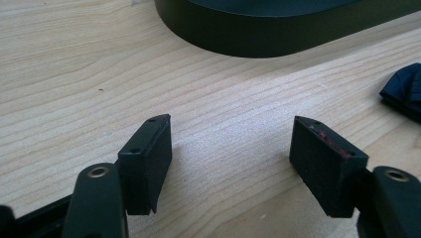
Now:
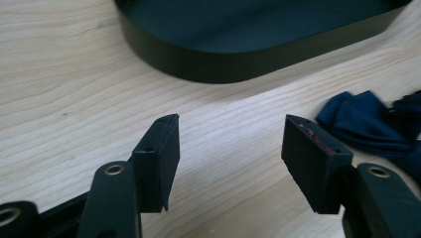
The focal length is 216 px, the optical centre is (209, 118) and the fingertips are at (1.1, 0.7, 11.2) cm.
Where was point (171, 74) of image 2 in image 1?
[208, 49]
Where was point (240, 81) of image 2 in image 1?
[285, 55]
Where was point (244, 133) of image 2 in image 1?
[294, 109]
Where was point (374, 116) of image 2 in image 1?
out of view
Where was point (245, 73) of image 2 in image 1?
[290, 46]
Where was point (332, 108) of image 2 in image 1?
[403, 80]
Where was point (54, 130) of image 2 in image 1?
[90, 105]
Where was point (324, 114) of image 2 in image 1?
[391, 87]
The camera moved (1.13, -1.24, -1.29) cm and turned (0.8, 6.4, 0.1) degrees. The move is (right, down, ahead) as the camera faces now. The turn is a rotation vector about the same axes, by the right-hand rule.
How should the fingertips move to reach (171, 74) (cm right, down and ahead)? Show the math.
Same point in image 1: (208, 49)
Lens distortion: small
With the camera's turn undone = (208, 49) rotated by (-0.8, -6.4, -0.1) degrees = (184, 52)
Shift in y = 52 - 74 = -22 px
Pixels from centre = 52 - 118 = -66 px
Depth = (focal length · move down - pixels from centre · move ahead) / shift = (216 · (-1.24) - (-66) · (-1.29)) / (-22) = (-267.84 - 85.14) / (-22) = -352.98 / (-22) = 16.0 cm
Right of the camera = (x - centre x) · depth / focal length = (171 - 209) · 16.0 / 216 = -2.8 cm
Down from the camera = (y - centre y) · depth / focal length = (74 - 118) · 16.0 / 216 = -3.3 cm
Offset = (right, down, depth) - fingertips = (-2.8, -3.3, 16.0) - (1.1, 0.7, 11.2) = (-3.9, -4.0, 4.8) cm
Would closing now pinch that exact spot? no
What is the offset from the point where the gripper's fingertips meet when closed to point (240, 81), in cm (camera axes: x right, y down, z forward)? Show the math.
Same point in image 1: (285, 55)
Lens distortion: small
With the camera's turn undone = (285, 55) rotated by (-0.8, -6.4, -0.1) degrees = (258, 60)
Shift in y = 60 - 81 = -21 px
Pixels from centre = 60 - 118 = -58 px
Depth = (focal length · move down - pixels from centre · move ahead) / shift = (216 · (-1.24) - (-58) · (-1.29)) / (-21) = (-267.84 - 74.82) / (-21) = -342.66 / (-21) = 16.3 cm
Right of the camera = (x - centre x) · depth / focal length = (240 - 209) · 16.3 / 216 = 2.3 cm
Down from the camera = (y - centre y) · depth / focal length = (81 - 118) · 16.3 / 216 = -2.8 cm
Offset = (right, down, depth) - fingertips = (2.3, -2.8, 16.3) - (1.1, 0.7, 11.2) = (1.2, -3.5, 5.1) cm
Would closing now pinch that exact spot? no
